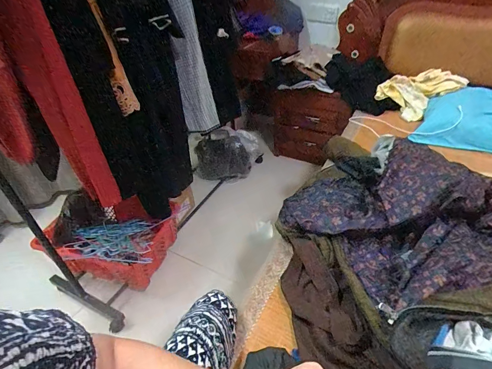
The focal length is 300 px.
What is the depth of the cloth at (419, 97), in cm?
143.9
